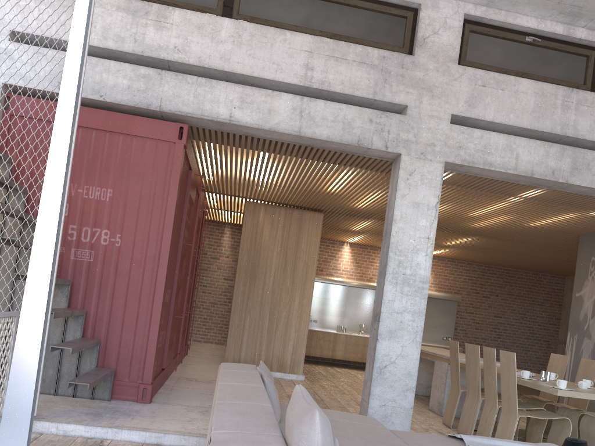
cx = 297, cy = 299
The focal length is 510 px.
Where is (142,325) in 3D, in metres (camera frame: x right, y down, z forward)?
(-1.70, 0.28, 5.57)

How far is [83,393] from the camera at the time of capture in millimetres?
5386

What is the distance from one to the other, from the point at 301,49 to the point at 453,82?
180 centimetres

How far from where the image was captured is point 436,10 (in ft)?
19.2

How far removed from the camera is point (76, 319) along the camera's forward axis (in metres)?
5.38

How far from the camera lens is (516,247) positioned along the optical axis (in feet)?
36.0

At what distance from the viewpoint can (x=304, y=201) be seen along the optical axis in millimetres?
9274

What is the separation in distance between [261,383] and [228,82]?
3620 mm

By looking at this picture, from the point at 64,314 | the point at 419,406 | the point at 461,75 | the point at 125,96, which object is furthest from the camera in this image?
the point at 419,406

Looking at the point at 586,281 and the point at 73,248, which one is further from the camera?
the point at 586,281

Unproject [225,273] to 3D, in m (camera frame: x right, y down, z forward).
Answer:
(-1.88, -0.70, 13.37)

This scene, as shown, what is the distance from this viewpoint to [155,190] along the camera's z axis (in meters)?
5.59

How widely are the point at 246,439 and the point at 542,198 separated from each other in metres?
6.28

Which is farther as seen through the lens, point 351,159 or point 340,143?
point 351,159

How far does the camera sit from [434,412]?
26.3 ft

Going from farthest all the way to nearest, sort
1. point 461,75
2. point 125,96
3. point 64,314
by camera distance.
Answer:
point 461,75 > point 125,96 > point 64,314

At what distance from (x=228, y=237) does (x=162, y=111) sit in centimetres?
791

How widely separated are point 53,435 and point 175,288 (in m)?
2.69

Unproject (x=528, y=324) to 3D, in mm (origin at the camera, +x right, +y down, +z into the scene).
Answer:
(6564, 716, 14480)

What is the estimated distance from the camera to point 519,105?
6.00m

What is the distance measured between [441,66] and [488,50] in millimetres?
689

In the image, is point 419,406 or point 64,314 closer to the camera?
point 64,314

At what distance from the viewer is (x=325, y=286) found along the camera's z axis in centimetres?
1329
